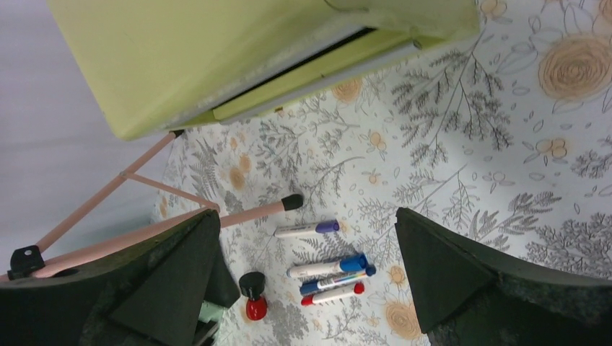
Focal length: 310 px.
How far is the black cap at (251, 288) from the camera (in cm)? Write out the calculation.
True span: about 4.3 cm
Opposite edges: (251, 272), (251, 299)
Span in the image = 299 - 272 = 27 px
Depth = focal length * true span / span in the image = 310 * 4.3 / 27 = 49.4 cm
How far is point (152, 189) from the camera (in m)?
0.76
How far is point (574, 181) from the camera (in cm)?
21.0
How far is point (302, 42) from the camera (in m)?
0.14
